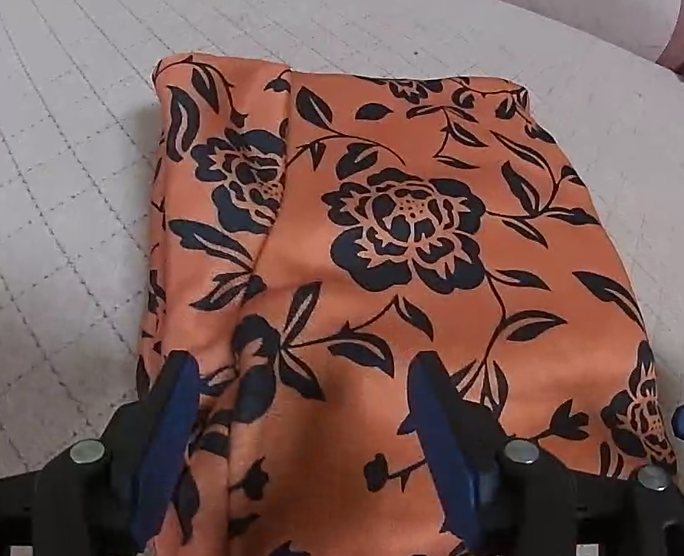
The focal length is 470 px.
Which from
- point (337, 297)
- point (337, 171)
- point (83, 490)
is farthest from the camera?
point (337, 171)

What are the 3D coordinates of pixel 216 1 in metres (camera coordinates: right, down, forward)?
(-0.107, -0.243, 0.352)

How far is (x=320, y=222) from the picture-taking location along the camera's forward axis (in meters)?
0.193

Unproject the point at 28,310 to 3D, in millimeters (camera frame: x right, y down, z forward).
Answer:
(-139, 17, 177)

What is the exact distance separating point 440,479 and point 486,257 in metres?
0.137

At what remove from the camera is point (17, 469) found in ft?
0.466

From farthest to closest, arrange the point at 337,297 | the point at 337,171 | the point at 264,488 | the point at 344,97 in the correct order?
the point at 344,97 → the point at 337,171 → the point at 337,297 → the point at 264,488

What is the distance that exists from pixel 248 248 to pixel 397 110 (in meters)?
0.130

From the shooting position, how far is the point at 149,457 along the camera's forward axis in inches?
3.02

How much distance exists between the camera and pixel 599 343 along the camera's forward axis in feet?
0.635

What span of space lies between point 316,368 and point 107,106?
8.57 inches

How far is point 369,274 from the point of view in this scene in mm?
185

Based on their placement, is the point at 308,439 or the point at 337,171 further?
the point at 337,171

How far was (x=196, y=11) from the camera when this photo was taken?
33.6cm

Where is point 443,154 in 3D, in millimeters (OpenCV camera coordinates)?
(55, -65, 240)

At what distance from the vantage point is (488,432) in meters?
0.086

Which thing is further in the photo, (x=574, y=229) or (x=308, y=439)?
(x=574, y=229)

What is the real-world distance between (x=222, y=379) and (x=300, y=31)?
1.028 ft

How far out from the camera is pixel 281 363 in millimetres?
154

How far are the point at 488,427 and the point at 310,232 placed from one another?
0.120 meters

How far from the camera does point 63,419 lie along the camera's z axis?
0.159 metres

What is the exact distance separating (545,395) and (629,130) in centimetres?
38.5

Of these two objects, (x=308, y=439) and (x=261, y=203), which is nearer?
(x=308, y=439)
